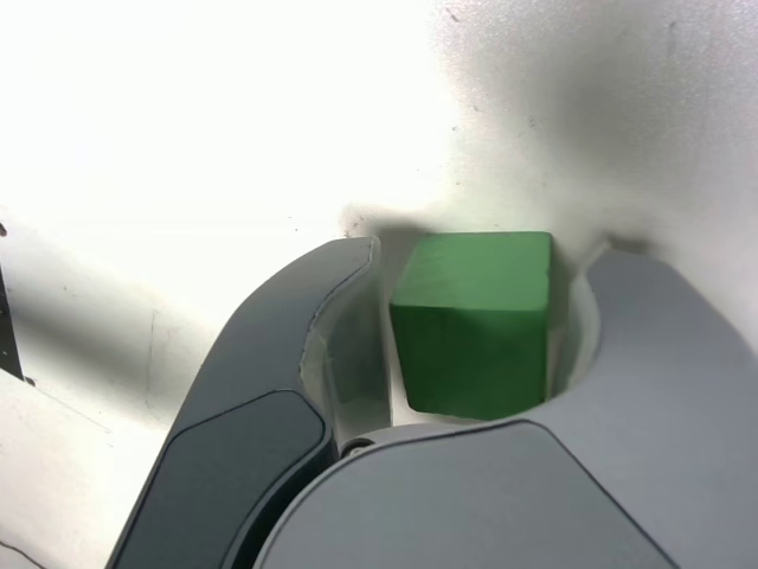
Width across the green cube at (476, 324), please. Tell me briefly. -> The green cube at (476, 324): about 39 mm.
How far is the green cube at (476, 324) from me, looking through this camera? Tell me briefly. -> About 115 mm from the camera.
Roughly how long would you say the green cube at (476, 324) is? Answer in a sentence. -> I'd guess 55 mm.
